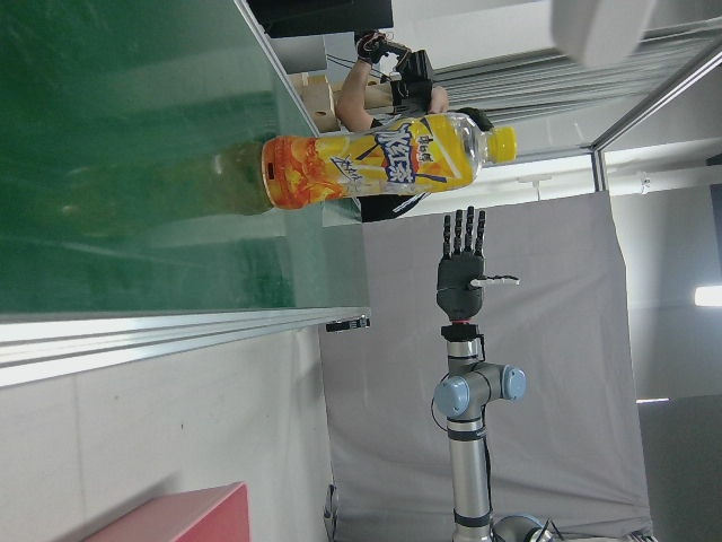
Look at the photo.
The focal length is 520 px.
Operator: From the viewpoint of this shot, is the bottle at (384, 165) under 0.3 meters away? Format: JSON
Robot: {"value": false}
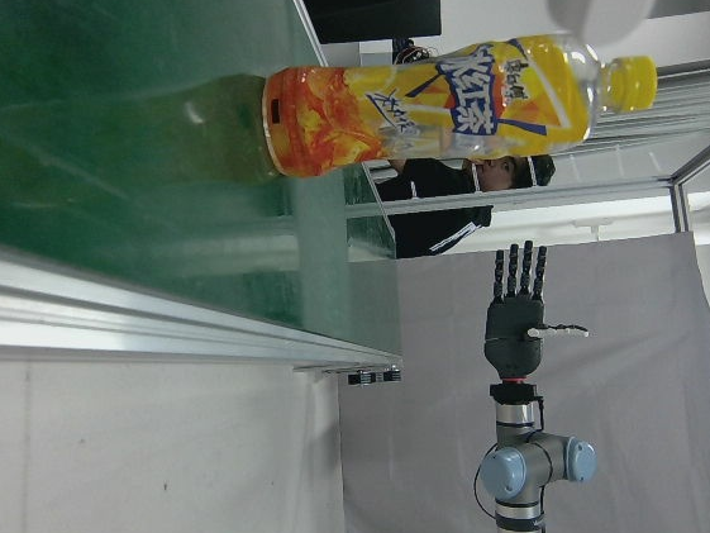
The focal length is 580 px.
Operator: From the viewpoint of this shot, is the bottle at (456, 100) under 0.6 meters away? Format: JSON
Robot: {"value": true}
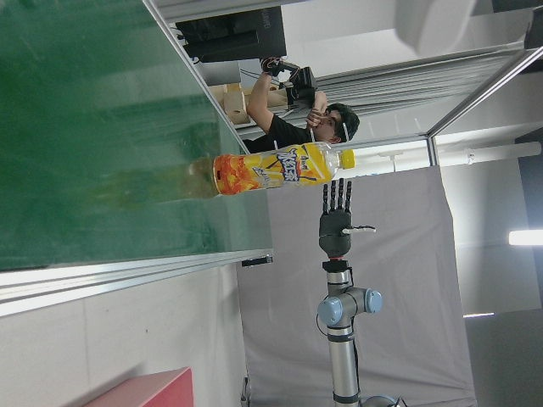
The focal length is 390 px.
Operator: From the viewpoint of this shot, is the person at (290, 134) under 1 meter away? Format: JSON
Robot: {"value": false}
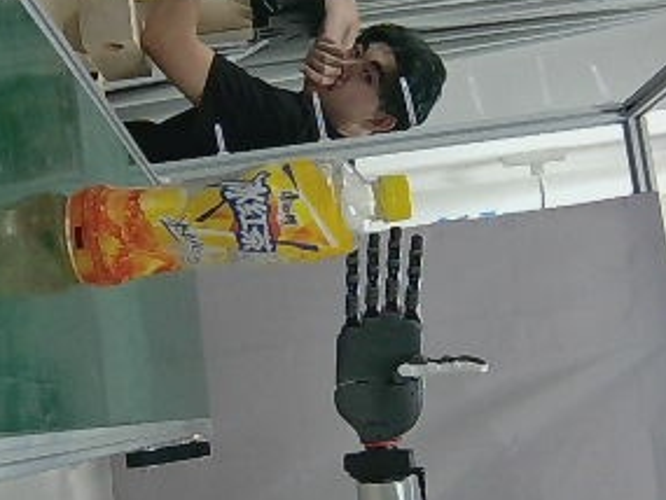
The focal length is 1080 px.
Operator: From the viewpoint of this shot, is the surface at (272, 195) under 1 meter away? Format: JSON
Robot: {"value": true}
